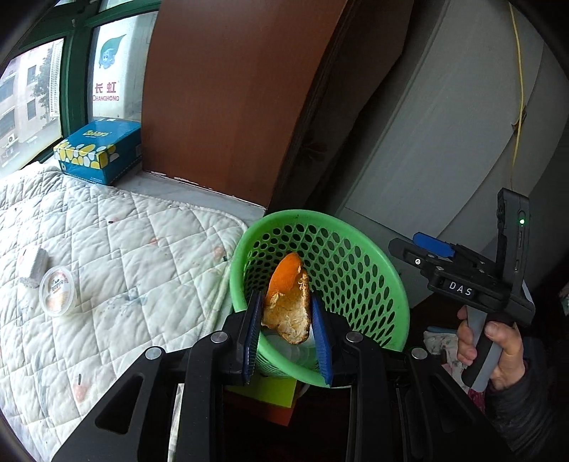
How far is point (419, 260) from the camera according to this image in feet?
0.571

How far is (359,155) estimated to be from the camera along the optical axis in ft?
1.872

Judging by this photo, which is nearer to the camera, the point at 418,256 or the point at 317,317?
the point at 317,317

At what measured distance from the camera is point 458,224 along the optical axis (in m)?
0.576

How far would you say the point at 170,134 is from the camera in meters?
0.331

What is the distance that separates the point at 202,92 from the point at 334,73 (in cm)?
38.6

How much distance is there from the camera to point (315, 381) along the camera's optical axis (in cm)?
18.3

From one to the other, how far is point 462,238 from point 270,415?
2.741ft

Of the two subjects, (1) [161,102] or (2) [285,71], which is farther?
(1) [161,102]

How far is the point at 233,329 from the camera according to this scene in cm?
8.6

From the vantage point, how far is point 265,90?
264 millimetres

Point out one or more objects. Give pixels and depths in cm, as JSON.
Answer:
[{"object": "green basket", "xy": [388, 270], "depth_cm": 33.6}, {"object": "orange peel", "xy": [288, 306], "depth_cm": 11.2}]

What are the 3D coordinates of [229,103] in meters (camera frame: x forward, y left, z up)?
(0.284, 0.084, 0.216)

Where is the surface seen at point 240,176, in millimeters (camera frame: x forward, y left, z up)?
(379, 78, 119)

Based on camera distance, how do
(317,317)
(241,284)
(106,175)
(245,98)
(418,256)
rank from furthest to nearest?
(106,175) → (245,98) → (241,284) → (418,256) → (317,317)

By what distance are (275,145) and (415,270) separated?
30.88 inches

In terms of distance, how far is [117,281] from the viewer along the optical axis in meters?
0.232

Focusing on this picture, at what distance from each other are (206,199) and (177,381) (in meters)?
0.368
